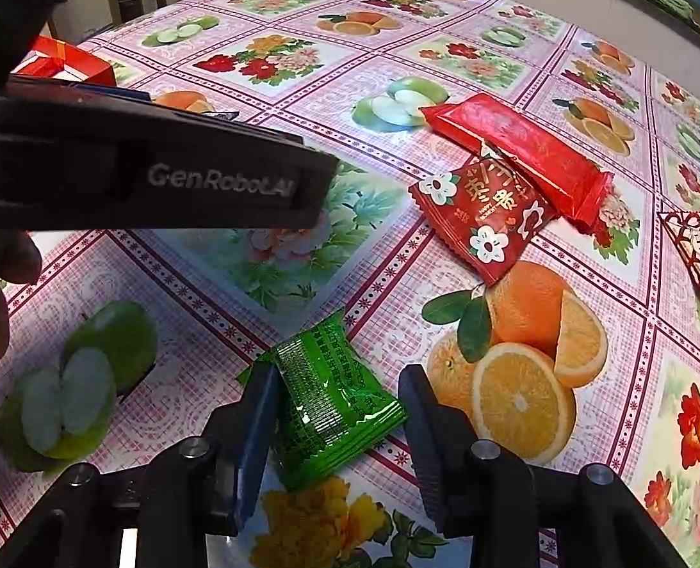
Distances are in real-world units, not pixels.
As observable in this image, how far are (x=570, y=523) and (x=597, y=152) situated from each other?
0.25 m

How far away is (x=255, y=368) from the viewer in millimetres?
115

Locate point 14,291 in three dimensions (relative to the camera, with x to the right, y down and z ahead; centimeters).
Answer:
(-15.4, 0.5, 13.3)

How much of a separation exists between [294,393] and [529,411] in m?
0.08

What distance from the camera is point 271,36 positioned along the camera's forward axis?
0.29 m

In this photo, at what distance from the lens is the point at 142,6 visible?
1.26 metres

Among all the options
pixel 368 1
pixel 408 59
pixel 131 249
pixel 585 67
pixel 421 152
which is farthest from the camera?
pixel 368 1

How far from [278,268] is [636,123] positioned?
1.142 ft

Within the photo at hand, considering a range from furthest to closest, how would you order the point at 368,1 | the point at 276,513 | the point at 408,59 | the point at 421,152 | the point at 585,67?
1. the point at 368,1
2. the point at 585,67
3. the point at 408,59
4. the point at 421,152
5. the point at 276,513

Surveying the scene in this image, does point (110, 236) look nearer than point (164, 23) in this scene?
Yes

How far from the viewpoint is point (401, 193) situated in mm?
181

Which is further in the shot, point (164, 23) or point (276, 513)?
point (164, 23)

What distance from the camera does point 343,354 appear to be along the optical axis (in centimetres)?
12.1

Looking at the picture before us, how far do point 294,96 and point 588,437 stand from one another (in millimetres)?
242

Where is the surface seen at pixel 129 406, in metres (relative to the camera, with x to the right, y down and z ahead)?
(-0.075, 0.043, 0.115)

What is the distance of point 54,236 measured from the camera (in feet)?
0.50

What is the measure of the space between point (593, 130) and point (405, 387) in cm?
26.1

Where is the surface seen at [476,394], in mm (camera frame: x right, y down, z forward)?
(44, 39, 130)

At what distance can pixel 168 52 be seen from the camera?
10.50 inches

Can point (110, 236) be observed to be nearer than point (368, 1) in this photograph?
Yes

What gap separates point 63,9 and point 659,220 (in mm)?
2274

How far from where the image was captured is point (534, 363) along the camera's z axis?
5.40 inches

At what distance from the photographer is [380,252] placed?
160 millimetres
